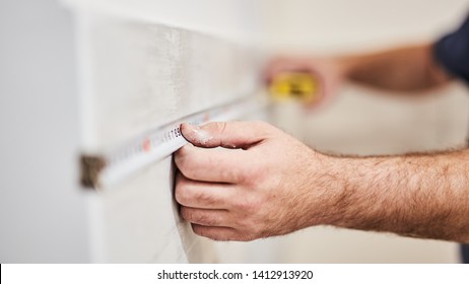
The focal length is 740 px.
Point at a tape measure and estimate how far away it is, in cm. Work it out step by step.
Location: (153, 145)
Endpoints: (80, 180), (265, 100)
Size in the image = √((265 − 80)² + (180 − 100)²) = 202 px
Real size ≈ 24.0 cm
Depth = focal length × real size / size in the image = 740 × 24.0 / 202 = 87.9 cm
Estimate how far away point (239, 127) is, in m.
1.01
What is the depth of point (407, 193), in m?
1.10
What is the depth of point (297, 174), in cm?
102.9
